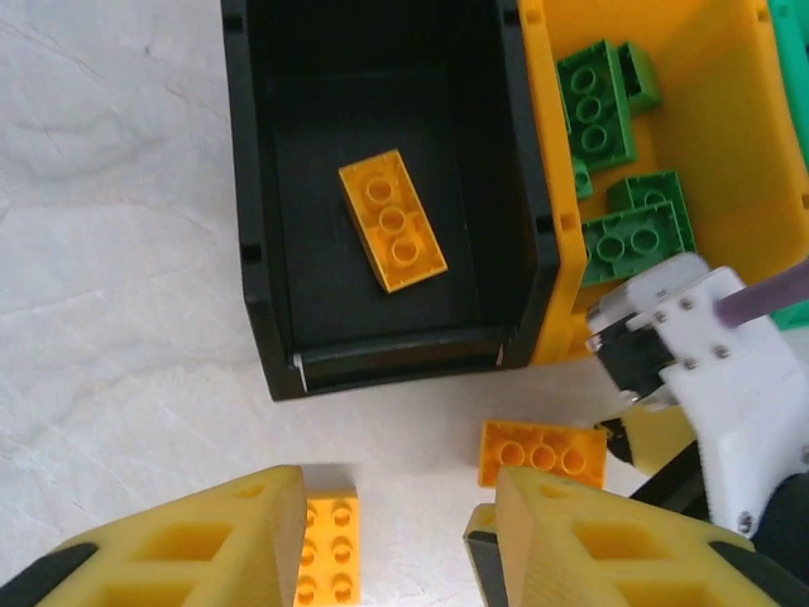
Looking at the yellow lego at 400,243, how wide is it? I need it in mm. Answer in a sentence. Answer: For the yellow lego at 400,243, the width is 33 millimeters.
What depth would a depth sensor at the camera report for the green lego at 638,75? I need it in mm. Answer in a sentence. Answer: The z-distance from the camera to the green lego at 638,75 is 267 millimeters.
Sanity check: how long is the yellow lego at 400,243 really? I need it in mm. Answer in a sentence. Answer: The longest visible dimension of the yellow lego at 400,243 is 65 millimeters.
